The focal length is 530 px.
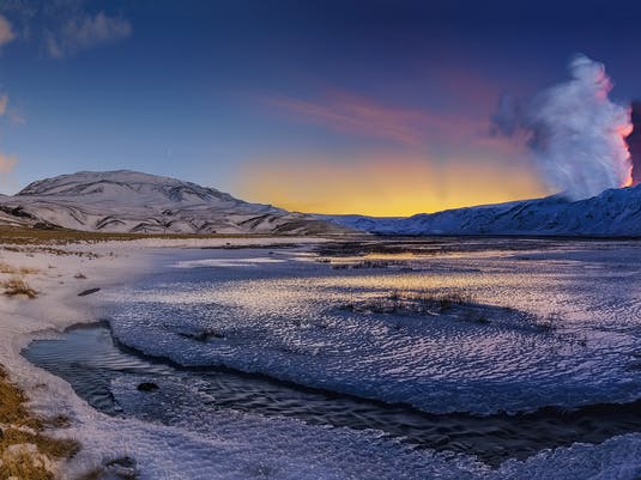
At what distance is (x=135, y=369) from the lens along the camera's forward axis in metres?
14.1

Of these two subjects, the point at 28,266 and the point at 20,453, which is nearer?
the point at 20,453

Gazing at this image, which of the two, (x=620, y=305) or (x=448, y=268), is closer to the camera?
(x=620, y=305)

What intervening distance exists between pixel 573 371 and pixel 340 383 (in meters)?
6.22

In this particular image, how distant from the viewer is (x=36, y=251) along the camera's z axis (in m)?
54.4

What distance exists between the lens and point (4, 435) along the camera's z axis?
833cm

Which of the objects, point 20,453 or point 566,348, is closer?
point 20,453

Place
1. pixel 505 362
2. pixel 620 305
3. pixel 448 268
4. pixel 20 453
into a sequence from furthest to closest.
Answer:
pixel 448 268 > pixel 620 305 > pixel 505 362 > pixel 20 453

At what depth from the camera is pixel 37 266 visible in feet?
127

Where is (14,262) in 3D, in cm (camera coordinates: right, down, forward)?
(-2366, 178, 3863)

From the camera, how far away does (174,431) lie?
31.8 ft

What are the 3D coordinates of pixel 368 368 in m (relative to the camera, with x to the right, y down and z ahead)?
(1.25, 3.48, 14.43)

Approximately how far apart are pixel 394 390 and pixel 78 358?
9226mm

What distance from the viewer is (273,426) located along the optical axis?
10330mm

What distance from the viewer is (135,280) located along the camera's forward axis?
3430cm

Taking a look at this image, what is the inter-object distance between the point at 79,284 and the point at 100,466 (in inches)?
1023

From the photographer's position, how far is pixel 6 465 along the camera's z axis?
24.4 ft

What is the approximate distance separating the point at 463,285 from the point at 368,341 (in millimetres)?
18173

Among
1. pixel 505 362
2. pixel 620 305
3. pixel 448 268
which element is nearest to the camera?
pixel 505 362

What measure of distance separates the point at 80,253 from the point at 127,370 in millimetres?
51199

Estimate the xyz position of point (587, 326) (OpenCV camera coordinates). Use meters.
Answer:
(9.73, 3.18, 20.32)

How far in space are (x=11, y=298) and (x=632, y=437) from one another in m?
24.7

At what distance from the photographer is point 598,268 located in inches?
1907
